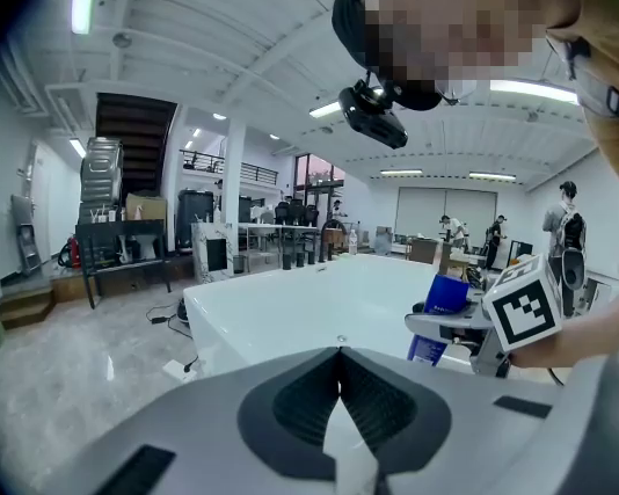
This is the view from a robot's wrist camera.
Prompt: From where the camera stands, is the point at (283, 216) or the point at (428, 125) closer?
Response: point at (428, 125)

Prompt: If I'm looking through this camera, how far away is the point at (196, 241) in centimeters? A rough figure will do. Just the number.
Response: 219

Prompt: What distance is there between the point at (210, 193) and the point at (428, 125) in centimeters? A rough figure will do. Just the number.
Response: 394

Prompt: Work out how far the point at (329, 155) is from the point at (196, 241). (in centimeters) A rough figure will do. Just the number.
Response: 375

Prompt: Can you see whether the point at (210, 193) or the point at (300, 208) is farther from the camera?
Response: point at (300, 208)

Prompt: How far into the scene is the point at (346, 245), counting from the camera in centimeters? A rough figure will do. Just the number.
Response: 530

